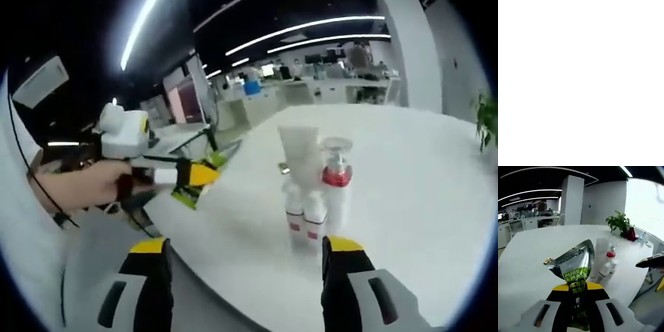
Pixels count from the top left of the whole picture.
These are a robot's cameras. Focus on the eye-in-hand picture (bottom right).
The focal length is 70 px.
What's the as-the-crow-flies distance from the silver-and-green sachet located at column 574, row 265 to the white table located at column 523, row 266? In centimeters, please. 34.2 centimetres.
For the silver-and-green sachet located at column 574, row 265 and the white table located at column 523, row 266, whose distance to the camera is larger? The white table.
which is nearer, the surface at column 578, row 261 or the surface at column 551, row 189 The surface at column 578, row 261.
What's the camera's distance to the surface at column 553, row 223? In centimeters, please. 304.5 centimetres.
Identify the one closer to the camera: the surface at column 542, row 215 or the surface at column 627, row 261. The surface at column 627, row 261.
